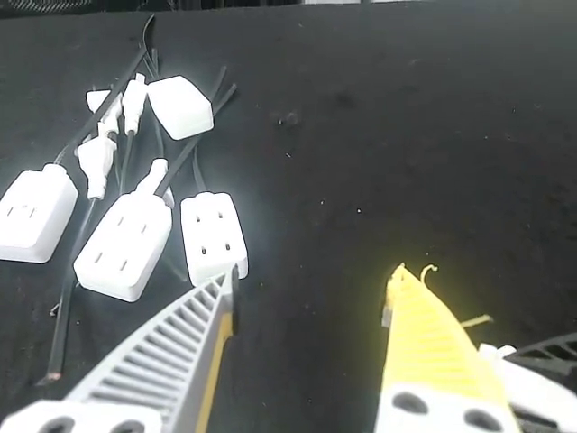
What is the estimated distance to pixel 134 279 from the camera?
0.188 m

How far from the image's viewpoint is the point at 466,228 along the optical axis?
9.70 inches

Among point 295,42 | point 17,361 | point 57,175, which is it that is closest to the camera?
point 17,361

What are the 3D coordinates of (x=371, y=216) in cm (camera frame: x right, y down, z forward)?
(5.7, 0.4, 24.9)

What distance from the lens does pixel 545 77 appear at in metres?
0.347

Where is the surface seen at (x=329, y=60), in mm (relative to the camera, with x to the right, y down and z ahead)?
(44, -128, 350)

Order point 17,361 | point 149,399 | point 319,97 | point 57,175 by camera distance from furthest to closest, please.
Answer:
point 319,97 → point 57,175 → point 17,361 → point 149,399

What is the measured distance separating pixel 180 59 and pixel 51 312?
0.228 m

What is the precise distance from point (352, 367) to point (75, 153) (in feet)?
0.670

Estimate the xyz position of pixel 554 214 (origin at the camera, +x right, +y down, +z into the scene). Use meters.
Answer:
(0.172, 0.002, 0.256)

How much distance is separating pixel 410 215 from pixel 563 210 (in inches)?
3.88

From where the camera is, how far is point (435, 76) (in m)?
0.342

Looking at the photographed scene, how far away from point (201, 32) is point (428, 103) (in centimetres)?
20.6

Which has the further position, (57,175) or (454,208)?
(454,208)

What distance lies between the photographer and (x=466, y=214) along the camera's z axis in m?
0.254

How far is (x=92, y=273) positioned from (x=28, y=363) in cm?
5.2

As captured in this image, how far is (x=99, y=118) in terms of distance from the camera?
272 millimetres

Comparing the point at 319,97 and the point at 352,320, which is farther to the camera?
the point at 319,97

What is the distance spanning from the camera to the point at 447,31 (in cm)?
38.6

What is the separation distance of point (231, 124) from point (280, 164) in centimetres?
5.3

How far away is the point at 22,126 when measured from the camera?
0.938 ft

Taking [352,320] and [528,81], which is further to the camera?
[528,81]

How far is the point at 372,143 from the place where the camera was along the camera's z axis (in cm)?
28.9
